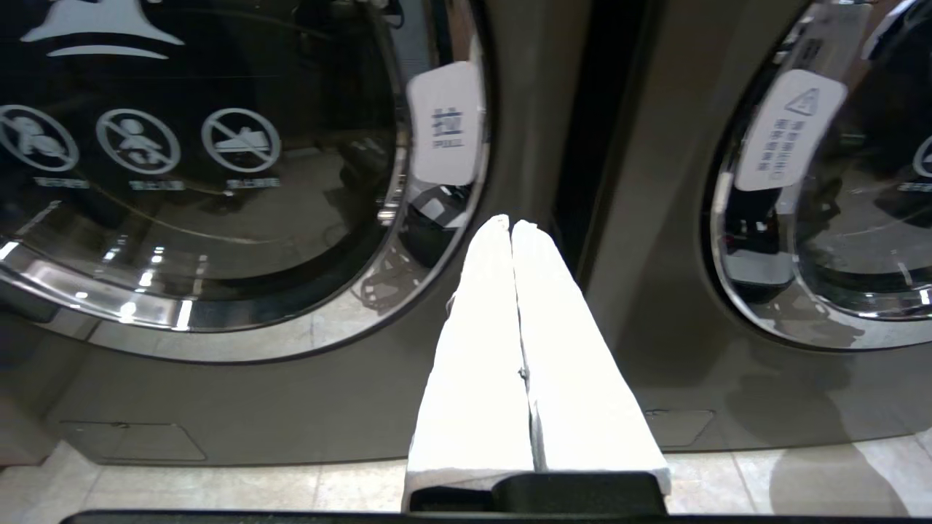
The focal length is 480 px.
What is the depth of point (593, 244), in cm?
49.0
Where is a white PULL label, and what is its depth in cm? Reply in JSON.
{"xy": [807, 95], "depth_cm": 34.3}
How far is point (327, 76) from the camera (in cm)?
33.1
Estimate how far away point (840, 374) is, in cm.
61.6
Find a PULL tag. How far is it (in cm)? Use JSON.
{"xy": [445, 89], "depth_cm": 33.8}
